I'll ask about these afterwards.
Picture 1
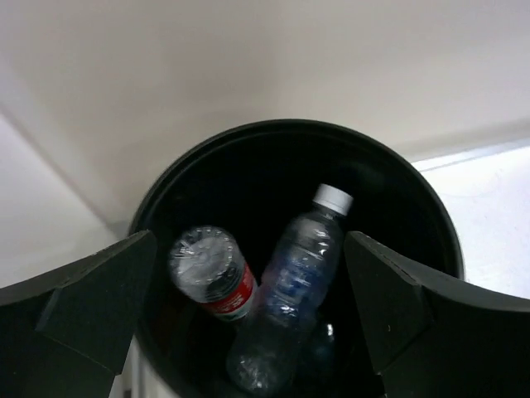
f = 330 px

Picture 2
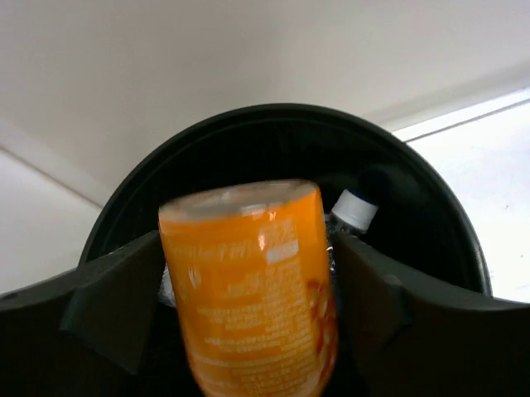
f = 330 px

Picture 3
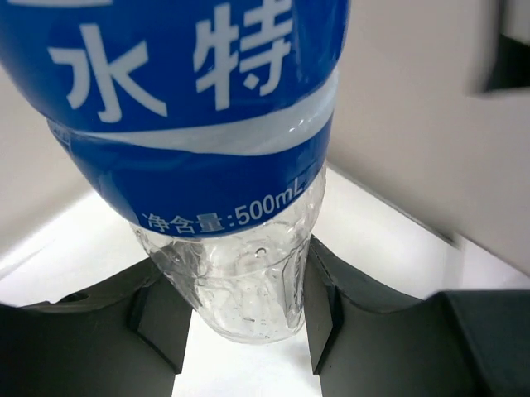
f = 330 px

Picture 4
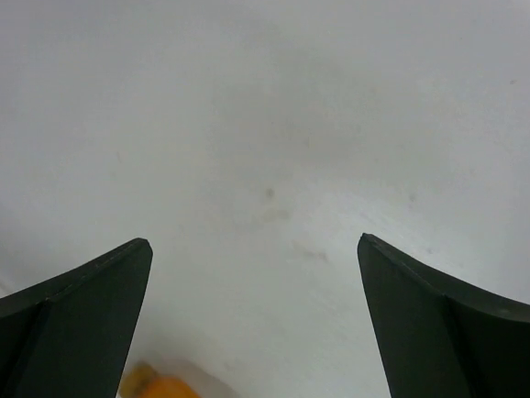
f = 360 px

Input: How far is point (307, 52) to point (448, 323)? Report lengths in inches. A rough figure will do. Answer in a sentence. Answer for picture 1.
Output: Measured in 3D, the distance from point (307, 52) to point (448, 323) is 14 in.
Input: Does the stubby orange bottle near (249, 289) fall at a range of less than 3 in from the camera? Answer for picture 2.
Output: no
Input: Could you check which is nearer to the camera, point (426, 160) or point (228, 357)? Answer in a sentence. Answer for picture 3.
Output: Comparing point (426, 160) with point (228, 357), the nearer to the camera is point (228, 357).
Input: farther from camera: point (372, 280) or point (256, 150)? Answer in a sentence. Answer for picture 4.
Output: From the camera's viewpoint, the farther of point (372, 280) and point (256, 150) is point (256, 150).
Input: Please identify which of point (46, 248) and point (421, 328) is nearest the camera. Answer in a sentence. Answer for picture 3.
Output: The nearer to the camera, of point (46, 248) and point (421, 328), is point (421, 328).
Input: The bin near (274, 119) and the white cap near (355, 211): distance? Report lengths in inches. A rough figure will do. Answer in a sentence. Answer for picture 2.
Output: The segment joining the bin near (274, 119) and the white cap near (355, 211) has a length of 4 in.
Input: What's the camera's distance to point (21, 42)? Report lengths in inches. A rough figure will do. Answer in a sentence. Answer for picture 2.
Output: Point (21, 42) lies at roughly 11 in from the camera.
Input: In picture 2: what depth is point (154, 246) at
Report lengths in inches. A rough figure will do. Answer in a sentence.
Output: The distance from the camera to point (154, 246) is 5 in.
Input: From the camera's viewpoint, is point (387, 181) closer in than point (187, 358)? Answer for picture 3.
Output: no
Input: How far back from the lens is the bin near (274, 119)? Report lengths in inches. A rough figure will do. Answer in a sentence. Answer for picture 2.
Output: The bin near (274, 119) has a depth from the camera of 9 in.
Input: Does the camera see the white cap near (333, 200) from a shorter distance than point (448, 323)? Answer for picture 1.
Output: no
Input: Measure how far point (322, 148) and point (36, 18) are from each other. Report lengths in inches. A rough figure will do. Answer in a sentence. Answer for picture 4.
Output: The Euclidean distance from point (322, 148) to point (36, 18) measures 17 in.
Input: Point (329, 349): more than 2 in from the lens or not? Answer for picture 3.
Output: yes
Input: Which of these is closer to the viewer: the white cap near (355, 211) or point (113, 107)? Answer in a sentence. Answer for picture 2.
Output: Of the white cap near (355, 211) and point (113, 107), the lower depth value goes to the white cap near (355, 211).
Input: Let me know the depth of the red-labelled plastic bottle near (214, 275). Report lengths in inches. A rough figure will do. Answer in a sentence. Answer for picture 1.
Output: Seen from the camera, the red-labelled plastic bottle near (214, 275) lies at a depth of 11 in.
